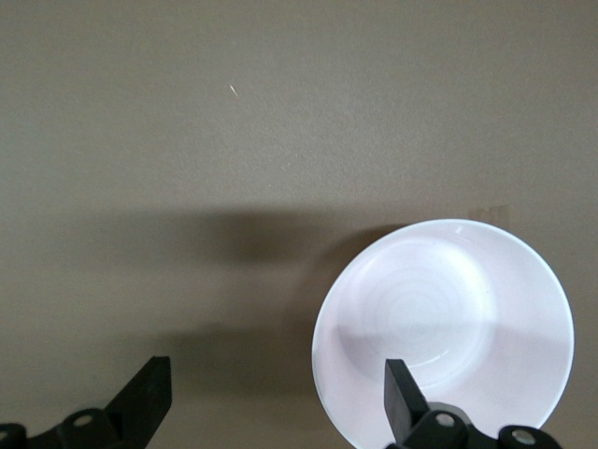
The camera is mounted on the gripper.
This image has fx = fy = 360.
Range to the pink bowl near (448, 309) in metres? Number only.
0.205
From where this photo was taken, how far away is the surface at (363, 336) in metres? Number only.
0.204
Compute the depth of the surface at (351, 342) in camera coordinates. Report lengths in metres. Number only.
0.204
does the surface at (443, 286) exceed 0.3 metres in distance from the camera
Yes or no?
no
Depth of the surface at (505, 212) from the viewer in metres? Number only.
0.203
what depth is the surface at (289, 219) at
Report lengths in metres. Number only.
0.197
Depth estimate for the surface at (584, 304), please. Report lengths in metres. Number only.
0.211
